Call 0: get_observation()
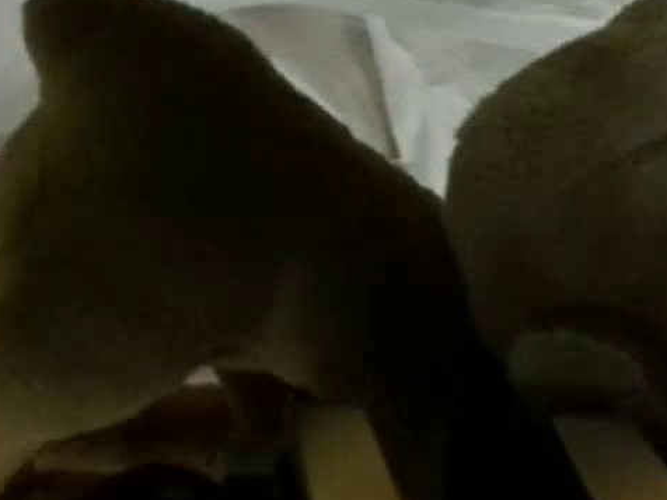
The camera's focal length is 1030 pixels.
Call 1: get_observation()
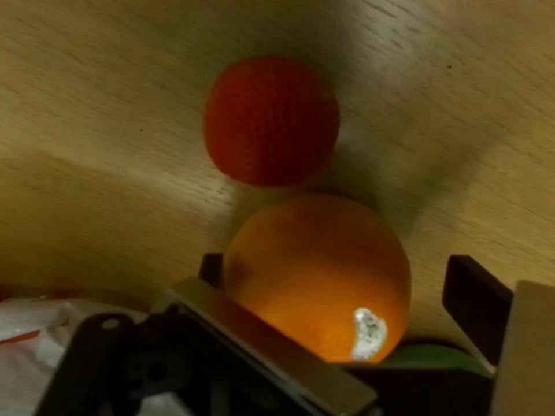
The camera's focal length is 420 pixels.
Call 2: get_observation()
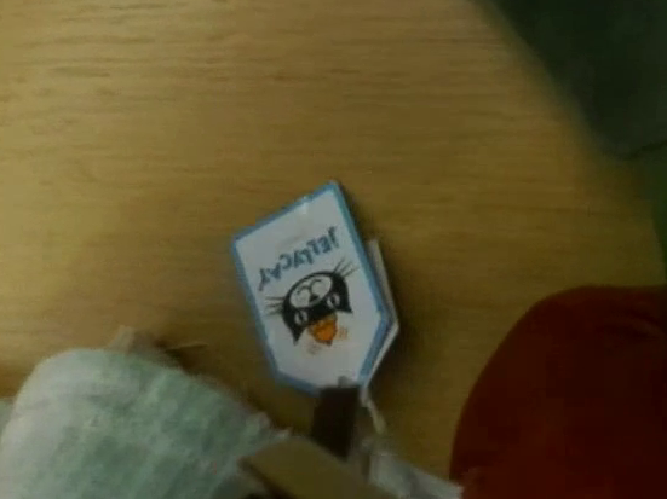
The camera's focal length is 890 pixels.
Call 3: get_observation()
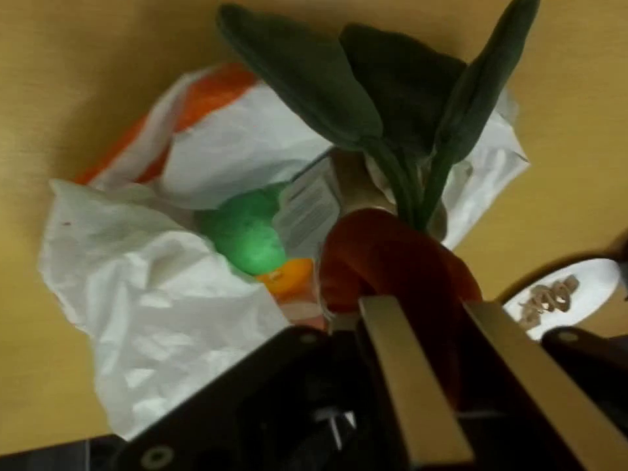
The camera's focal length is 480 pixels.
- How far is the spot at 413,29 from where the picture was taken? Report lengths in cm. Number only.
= 36.0
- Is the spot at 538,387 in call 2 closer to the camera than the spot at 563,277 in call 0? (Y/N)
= N
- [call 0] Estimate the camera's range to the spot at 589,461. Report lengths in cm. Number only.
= 12.1
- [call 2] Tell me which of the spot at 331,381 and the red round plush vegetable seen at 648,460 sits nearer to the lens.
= red round plush vegetable seen at 648,460
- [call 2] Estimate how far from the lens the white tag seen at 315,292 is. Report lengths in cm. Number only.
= 20.7
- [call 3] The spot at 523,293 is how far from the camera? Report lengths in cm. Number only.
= 70.9
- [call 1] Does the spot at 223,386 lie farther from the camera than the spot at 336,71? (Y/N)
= N
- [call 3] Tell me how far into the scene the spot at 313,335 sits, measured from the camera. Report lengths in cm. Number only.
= 11.8
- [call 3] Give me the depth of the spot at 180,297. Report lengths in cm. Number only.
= 31.7
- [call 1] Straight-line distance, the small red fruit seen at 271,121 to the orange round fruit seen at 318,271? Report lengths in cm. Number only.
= 5.3
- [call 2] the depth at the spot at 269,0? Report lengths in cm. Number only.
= 21.6
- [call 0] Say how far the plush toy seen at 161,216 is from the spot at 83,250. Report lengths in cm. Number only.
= 1.1
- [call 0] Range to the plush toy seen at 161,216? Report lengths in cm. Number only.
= 13.6
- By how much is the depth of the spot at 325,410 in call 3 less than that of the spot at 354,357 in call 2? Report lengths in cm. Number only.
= 8.4
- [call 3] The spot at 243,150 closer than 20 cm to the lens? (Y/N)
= N
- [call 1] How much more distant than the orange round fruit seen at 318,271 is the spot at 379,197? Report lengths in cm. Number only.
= 4.5
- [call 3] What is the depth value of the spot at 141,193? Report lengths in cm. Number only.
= 32.3
